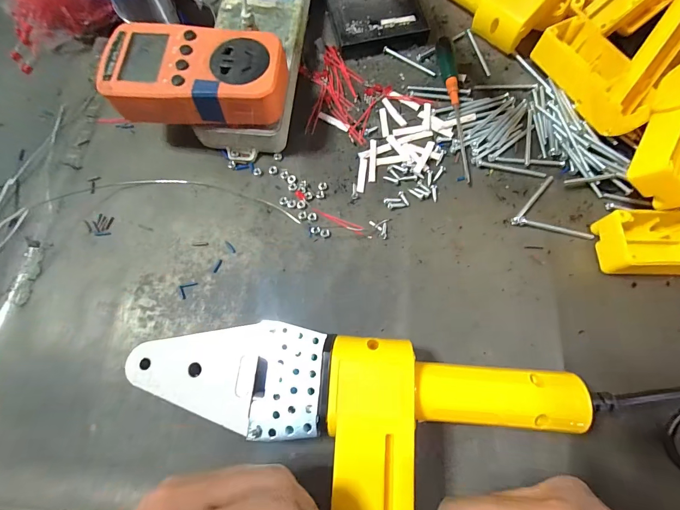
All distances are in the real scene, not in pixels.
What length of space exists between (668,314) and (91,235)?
17.64 inches

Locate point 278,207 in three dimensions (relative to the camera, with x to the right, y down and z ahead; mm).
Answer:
(-50, -39, 273)

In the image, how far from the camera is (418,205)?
0.895 feet

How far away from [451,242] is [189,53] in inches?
9.38

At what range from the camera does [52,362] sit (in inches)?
9.22

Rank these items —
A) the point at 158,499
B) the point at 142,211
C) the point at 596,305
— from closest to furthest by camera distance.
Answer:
the point at 158,499
the point at 596,305
the point at 142,211

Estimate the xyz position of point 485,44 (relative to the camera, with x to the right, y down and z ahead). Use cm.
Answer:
(14.0, -20.2, 32.1)

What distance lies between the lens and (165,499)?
0.429 ft

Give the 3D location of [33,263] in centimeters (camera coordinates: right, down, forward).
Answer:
(-23.7, 0.7, 25.8)

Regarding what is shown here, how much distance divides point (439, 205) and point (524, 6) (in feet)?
0.630

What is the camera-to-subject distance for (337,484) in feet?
0.565

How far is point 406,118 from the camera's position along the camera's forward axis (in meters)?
0.297

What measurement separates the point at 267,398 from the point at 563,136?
0.312 m

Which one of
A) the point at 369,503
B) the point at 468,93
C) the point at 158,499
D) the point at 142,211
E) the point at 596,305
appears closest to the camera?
the point at 158,499

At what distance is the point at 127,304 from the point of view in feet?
0.819

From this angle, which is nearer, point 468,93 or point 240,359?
point 240,359

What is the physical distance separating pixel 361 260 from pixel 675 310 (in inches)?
9.33

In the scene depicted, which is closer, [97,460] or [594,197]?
[97,460]

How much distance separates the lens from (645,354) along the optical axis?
237 millimetres

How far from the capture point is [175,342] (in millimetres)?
227

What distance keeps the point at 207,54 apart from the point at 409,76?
0.179 m

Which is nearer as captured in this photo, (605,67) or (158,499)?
(158,499)

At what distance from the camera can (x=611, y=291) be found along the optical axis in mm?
253
